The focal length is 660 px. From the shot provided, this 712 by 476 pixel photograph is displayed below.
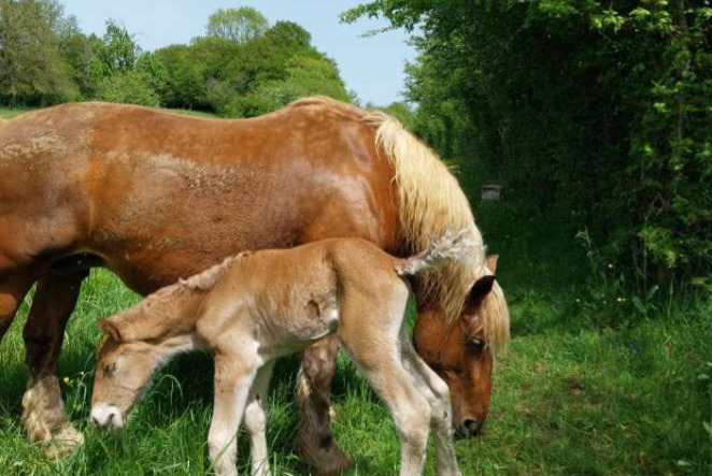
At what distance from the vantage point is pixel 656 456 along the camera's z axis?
3.70m

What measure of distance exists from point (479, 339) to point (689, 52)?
3.11 m

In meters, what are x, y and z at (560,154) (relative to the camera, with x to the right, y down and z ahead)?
(2.36, -0.97, 7.64)

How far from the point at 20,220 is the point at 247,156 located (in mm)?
1268

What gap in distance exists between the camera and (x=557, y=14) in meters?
5.04

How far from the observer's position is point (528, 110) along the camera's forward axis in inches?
351

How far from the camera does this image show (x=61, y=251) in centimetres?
365

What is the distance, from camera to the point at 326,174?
3699 mm

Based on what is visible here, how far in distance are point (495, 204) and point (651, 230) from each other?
631cm

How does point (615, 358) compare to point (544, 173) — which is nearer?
point (615, 358)

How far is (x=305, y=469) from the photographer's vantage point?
375 centimetres

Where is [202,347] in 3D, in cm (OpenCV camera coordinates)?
(-81, 58, 351)

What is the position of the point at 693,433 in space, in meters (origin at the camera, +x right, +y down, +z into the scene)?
(1.89, 1.10, 3.72)

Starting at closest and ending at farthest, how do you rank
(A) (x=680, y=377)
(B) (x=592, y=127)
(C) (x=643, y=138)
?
(A) (x=680, y=377), (C) (x=643, y=138), (B) (x=592, y=127)

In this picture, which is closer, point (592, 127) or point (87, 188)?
point (87, 188)

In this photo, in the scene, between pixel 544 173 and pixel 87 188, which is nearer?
pixel 87 188

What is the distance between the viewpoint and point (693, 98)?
5145 mm

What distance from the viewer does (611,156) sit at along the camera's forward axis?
22.1ft

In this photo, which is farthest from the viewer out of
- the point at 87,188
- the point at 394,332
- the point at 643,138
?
the point at 643,138

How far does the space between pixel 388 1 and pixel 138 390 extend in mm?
5349

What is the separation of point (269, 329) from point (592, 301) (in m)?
3.73

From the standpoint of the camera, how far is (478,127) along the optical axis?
13953mm

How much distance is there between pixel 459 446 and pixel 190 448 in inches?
63.9
